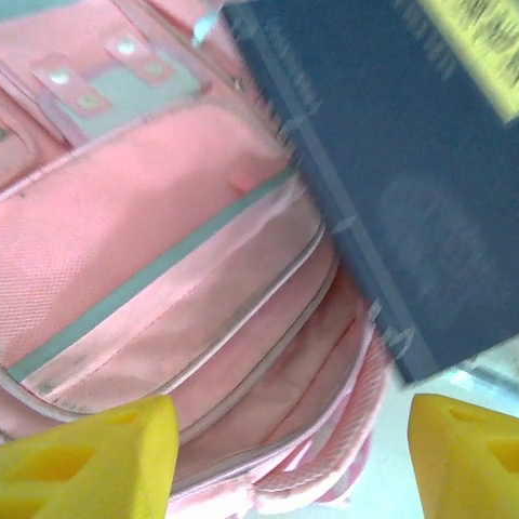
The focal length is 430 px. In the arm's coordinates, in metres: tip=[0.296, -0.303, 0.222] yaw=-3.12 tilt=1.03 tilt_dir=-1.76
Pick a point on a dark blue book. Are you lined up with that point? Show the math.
Dark blue book: pixel (454, 129)
Spot straight below the gripper: (202, 471)
Error right in the picture ≈ 0.074 m
Error up in the picture ≈ 0.117 m
Picture right, in the arm's axes = (cos(yaw), sin(yaw)) = (cos(-3.12), sin(-3.12)) = (-1.000, -0.022)
Picture up, in the arm's axes = (-sin(yaw), cos(yaw)) = (0.022, -1.000)
Move = error right * picture right + error up * picture up = 0.074 * (-1.000, -0.022) + 0.117 * (0.022, -1.000) = (-0.071, -0.119) m
Target = tip + move = (0.296, -0.303) + (-0.071, -0.119) = (0.225, -0.422) m
Distance to move = sqrt((-0.071)^2 + (-0.119)^2) = 0.139 m
Lined up (within 0.02 m)? 0.139 >= 0.02, so no
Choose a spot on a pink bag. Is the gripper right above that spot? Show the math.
Pink bag: pixel (135, 243)
Spot straight below the gripper: (202, 471)
Error right in the picture ≈ -0.050 m
Error up in the picture ≈ 0.120 m
Picture right, in the arm's axes = (cos(yaw), sin(yaw)) = (cos(-3.12), sin(-3.12)) = (-1.000, -0.022)
Picture up, in the arm's axes = (-sin(yaw), cos(yaw)) = (0.022, -1.000)
Move = error right * picture right + error up * picture up = -0.050 * (-1.000, -0.022) + 0.120 * (0.022, -1.000) = (0.053, -0.119) m
Target = tip + move = (0.296, -0.303) + (0.053, -0.119) = (0.349, -0.422) m
Distance to move = sqrt(0.053^2 + (-0.119)^2) = 0.130 m
Lined up (within 0.02 m)? 0.130 >= 0.02, so no
